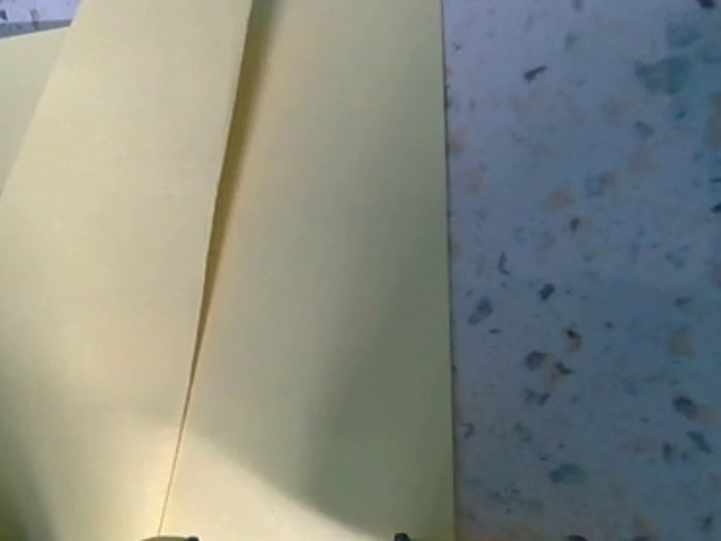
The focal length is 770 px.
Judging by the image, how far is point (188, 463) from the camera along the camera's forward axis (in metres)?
0.114

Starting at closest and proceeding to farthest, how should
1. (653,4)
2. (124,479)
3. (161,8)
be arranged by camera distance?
(653,4)
(161,8)
(124,479)

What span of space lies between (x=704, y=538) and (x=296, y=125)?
0.064m

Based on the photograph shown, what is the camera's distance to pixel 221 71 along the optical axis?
0.314 feet

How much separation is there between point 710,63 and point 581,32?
0.040ft

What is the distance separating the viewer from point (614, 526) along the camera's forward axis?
8.6 centimetres

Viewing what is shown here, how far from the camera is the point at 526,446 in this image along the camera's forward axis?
0.089 meters

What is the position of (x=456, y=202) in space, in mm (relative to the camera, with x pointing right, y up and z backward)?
(10, 8, -87)

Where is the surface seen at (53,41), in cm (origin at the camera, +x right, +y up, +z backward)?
(-4.5, 3.4, -10.9)

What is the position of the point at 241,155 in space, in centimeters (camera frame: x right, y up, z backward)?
(-1.6, 1.5, -9.9)

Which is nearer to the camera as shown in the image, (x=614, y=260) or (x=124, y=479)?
(x=614, y=260)

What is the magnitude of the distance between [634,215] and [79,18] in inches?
3.01

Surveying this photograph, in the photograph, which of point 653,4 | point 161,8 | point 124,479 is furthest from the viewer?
point 124,479

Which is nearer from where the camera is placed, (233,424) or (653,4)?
(653,4)

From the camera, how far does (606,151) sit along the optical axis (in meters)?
0.079

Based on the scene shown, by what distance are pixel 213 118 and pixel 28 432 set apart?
7.0 centimetres

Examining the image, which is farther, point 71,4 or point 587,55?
point 71,4

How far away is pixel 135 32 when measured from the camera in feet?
0.328

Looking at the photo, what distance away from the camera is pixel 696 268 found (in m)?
0.078

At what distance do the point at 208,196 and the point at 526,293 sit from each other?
0.142 feet

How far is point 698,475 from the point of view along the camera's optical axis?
0.267 ft

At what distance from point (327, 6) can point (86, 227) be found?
50mm

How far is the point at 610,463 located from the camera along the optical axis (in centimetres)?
8.5
